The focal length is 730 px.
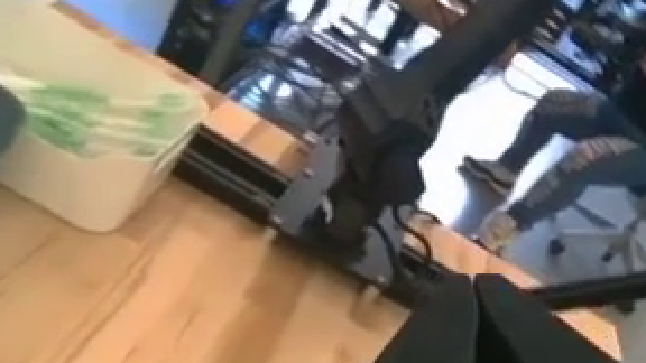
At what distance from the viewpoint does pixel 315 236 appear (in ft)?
2.208

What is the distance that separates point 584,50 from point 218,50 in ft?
3.910

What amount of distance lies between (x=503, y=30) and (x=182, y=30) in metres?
2.325

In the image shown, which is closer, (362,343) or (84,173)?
(84,173)

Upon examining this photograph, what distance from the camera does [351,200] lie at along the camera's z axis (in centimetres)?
67.3

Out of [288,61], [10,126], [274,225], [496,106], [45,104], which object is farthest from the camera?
[496,106]

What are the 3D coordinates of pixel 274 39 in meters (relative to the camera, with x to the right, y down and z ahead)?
(-0.178, -0.556, 2.883)

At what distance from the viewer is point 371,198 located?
25.95 inches

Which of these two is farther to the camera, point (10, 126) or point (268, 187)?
point (268, 187)

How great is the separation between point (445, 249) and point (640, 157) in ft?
6.779

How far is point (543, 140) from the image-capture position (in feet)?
9.616

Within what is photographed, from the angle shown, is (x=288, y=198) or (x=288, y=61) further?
(x=288, y=61)

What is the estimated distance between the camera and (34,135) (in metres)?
0.548

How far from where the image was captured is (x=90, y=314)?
0.514 meters

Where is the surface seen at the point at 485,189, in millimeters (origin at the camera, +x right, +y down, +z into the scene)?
(700, 33, 3052)

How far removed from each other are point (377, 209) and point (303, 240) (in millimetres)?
73

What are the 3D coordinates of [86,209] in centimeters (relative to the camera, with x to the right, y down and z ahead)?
(-17.3, 2.1, 56.6)

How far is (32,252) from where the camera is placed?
53.6cm

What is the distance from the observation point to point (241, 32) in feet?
7.143

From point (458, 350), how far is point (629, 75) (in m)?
2.547

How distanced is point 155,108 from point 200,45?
2.186 m

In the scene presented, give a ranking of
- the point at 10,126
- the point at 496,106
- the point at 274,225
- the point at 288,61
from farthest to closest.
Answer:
the point at 496,106
the point at 288,61
the point at 274,225
the point at 10,126

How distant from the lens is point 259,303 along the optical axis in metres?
0.600
